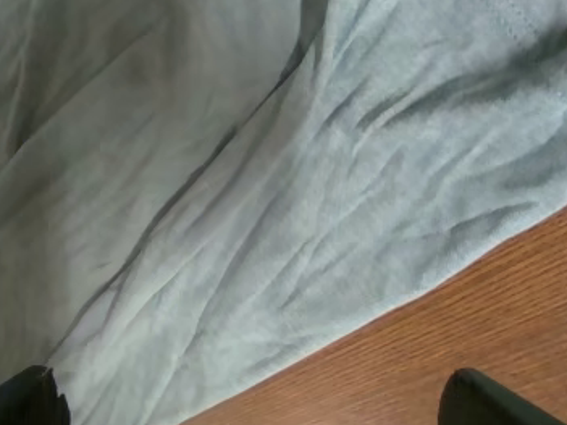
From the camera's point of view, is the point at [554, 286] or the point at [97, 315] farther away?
Looks like the point at [97, 315].
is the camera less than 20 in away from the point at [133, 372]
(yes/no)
Yes
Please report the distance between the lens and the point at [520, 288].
It's roughly 8.4 in from the lens.
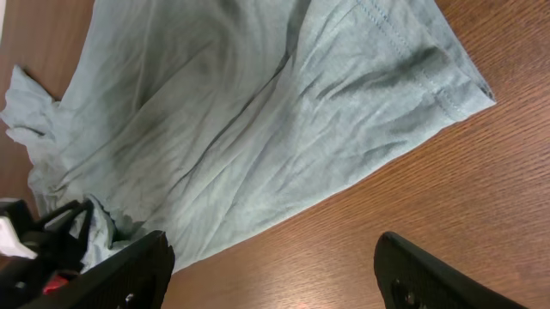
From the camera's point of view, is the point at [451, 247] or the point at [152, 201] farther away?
Looks like the point at [152, 201].
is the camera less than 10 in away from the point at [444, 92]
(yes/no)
Yes
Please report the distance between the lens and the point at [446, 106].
It's roughly 7.0 in from the lens.
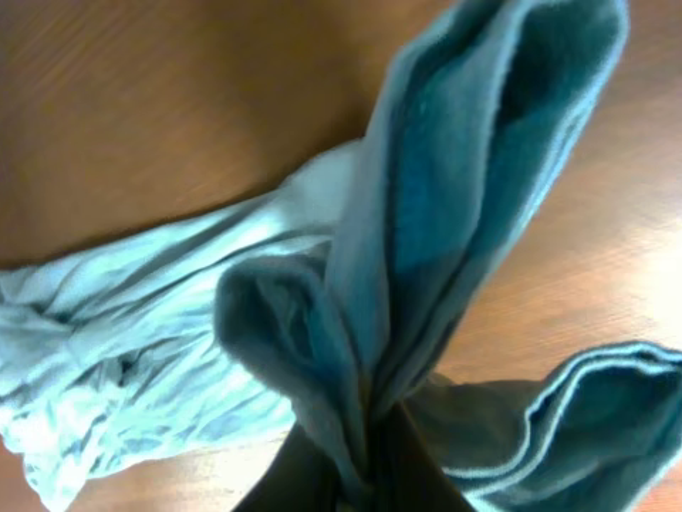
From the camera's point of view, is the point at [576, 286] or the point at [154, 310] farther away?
Looks like the point at [154, 310].
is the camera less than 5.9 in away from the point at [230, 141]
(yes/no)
No
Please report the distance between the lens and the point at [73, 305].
It's roughly 15.5 in from the lens.
